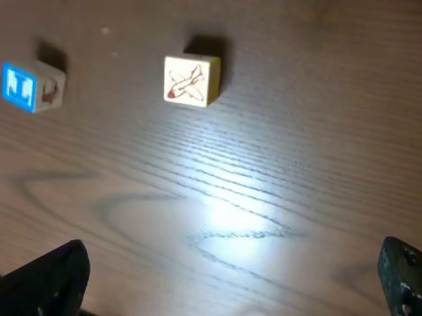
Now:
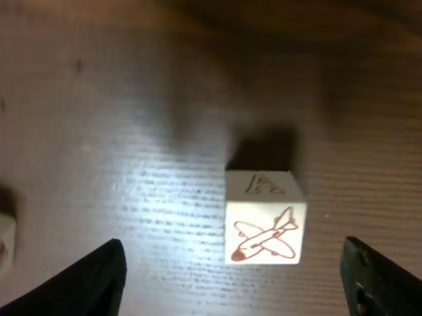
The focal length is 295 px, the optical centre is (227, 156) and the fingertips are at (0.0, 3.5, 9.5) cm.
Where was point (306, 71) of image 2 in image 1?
out of view
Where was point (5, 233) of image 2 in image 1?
[58, 77]
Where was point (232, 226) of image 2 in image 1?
[168, 74]
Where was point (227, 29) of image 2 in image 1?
out of view
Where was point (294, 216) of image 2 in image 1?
[202, 71]
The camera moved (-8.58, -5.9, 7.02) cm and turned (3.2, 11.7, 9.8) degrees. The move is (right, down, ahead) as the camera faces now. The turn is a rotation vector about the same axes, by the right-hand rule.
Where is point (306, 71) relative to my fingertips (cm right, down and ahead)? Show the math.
In image 1: out of view, so can't triangulate
Estimated depth ≈ 12.2 cm
Right of the camera = (x - centre x) × depth / focal length = (306 - 227) × 12.2 / 295 = 3.3 cm
Down from the camera = (y - centre y) × depth / focal length = (71 - 156) × 12.2 / 295 = -3.5 cm
Offset = (right, down, depth) - fingertips = (3.3, -3.5, 12.2) - (0.0, 3.5, 9.5) = (3.3, -7.0, 2.7) cm
Between the fingers? no
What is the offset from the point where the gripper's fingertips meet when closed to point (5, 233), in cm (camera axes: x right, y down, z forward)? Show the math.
In image 1: (58, 77)
Lens distortion: small
Without the rotation = (58, 77) rotated by (-3.2, -11.7, -9.8) degrees = (-43, 123)
Shift in y = 123 - 233 = -110 px
Pixels from centre = 123 - 156 = -33 px
Depth = (focal length × move down - pixels from centre × move ahead) / shift = (295 × (-5.9) - (-33) × 7.02) / (-110) = (-1740.5 - (-231.66)) / (-110) = -1508.84 / (-110) = 13.7 cm
Right of the camera = (x - centre x) × depth / focal length = (5 - 227) × 13.7 / 295 = -10.3 cm
Down from the camera = (y - centre y) × depth / focal length = (233 - 156) × 13.7 / 295 = 3.6 cm
Offset = (right, down, depth) - fingertips = (-10.3, 3.6, 13.7) - (0.0, 3.5, 9.5) = (-10.3, 0.1, 4.2) cm
Between the fingers? no
